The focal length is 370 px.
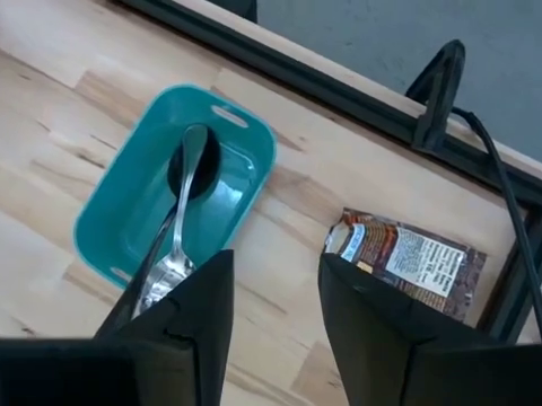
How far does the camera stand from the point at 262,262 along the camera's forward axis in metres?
0.31

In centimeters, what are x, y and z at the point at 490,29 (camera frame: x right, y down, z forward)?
(75.9, -60.2, 132.4)

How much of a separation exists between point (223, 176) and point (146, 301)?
0.422ft

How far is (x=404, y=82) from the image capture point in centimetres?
127.7

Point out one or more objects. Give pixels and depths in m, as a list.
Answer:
- brown packet [407, 262]: 0.311 m

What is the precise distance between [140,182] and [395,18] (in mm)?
1320

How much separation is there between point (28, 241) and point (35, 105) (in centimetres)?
13.1

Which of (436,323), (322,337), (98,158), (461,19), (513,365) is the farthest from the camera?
(461,19)

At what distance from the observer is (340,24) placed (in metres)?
1.31

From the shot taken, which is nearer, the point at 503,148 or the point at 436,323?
the point at 436,323

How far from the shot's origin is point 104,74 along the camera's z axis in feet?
1.12

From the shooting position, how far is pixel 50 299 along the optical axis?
0.30m

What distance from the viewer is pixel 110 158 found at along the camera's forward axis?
326 mm

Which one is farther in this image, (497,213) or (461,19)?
(461,19)

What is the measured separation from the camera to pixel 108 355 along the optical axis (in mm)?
33

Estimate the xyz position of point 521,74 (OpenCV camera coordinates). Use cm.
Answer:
(84.0, -43.2, 129.4)

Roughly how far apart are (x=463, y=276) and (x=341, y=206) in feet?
0.38

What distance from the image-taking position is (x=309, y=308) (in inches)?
12.13
